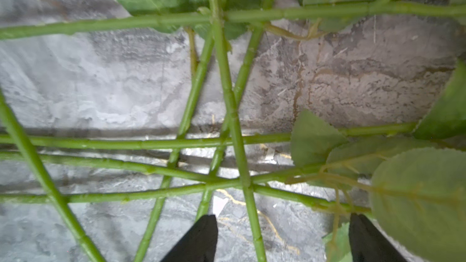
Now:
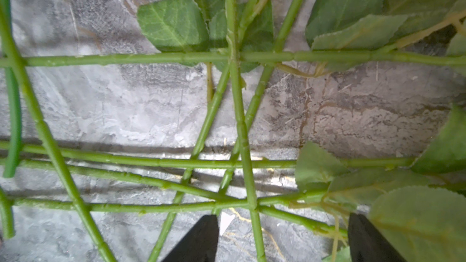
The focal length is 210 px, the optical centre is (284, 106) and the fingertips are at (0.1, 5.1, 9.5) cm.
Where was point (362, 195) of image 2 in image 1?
[363, 164]
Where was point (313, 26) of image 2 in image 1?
out of view
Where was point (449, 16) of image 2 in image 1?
out of view
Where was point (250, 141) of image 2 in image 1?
[241, 116]
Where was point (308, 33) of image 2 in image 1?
out of view
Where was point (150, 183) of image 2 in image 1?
[134, 169]
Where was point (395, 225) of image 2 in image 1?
[400, 192]
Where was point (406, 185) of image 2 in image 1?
[411, 149]
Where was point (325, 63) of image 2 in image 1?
[318, 22]
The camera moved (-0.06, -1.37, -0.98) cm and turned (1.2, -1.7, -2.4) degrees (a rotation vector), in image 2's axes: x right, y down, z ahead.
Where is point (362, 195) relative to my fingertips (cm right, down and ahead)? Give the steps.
Match in image 1: (363, 164)
Lens distortion: small
Corrected for the turn = (363, 164) rotated by (-1.2, 1.7, 2.4) degrees = (368, 173)
Shift in y = 173 - 195 = -22 px
Pixels from centre = 173 - 106 = 67 px
Depth = (focal length * move down - pixels from centre * move ahead) / shift = (210 * (-1.37) - 67 * (-0.98)) / (-22) = (-287.7 - (-65.66)) / (-22) = -222.04 / (-22) = 10.1 cm
Right of the camera: about 3.8 cm
Down from the camera: about 4.0 cm
From the fingertips = (right, down, depth) - fingertips = (3.8, 4.0, 10.1) - (0.1, 5.1, 9.5) = (3.7, -1.1, 0.6) cm
If I closed now, would that point be between the fingertips? maybe
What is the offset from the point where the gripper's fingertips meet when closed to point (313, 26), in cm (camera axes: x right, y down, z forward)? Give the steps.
Match in image 1: out of view, so can't triangulate
Estimated depth: about 11.0 cm
Right of the camera: about 1.5 cm
Down from the camera: about -3.9 cm
From the fingertips = (right, down, depth) - fingertips = (1.5, -3.9, 11.0) - (0.1, 5.1, 9.5) = (1.4, -9.0, 1.5) cm
If I closed now, would that point be between the fingertips? no
